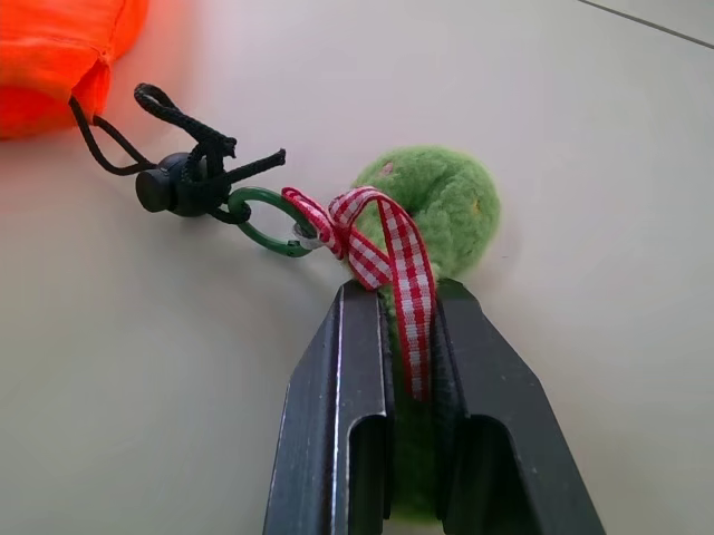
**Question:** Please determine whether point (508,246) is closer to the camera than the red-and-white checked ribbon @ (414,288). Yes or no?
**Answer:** no

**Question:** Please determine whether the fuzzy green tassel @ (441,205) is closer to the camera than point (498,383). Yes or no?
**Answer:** no

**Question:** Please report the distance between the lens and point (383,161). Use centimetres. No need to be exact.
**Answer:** about 10 cm

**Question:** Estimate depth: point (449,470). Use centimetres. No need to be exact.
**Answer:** about 6 cm

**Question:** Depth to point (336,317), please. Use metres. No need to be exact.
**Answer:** about 0.07 m

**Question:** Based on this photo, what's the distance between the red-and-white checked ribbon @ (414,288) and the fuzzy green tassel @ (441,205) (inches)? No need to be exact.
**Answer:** about 1 in

